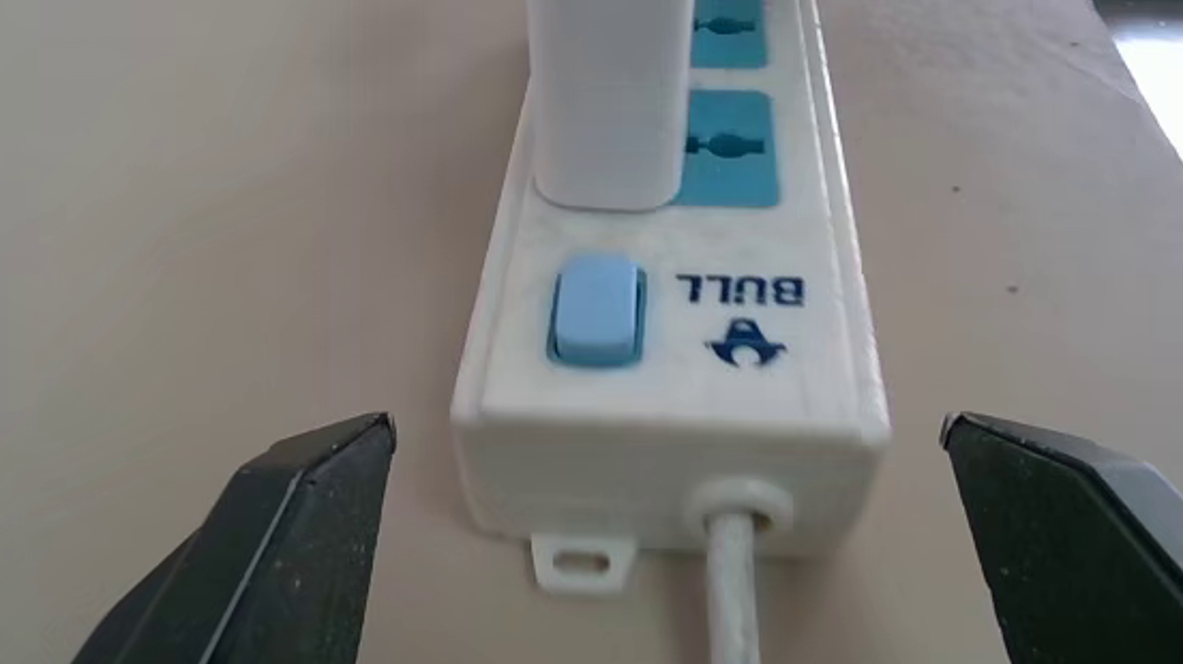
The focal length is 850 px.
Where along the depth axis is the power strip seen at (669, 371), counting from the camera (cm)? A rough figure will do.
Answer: Somewhere near 11 centimetres.
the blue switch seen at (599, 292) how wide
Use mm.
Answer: Close to 12 millimetres.
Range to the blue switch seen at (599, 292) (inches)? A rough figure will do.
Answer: That's 5 inches.
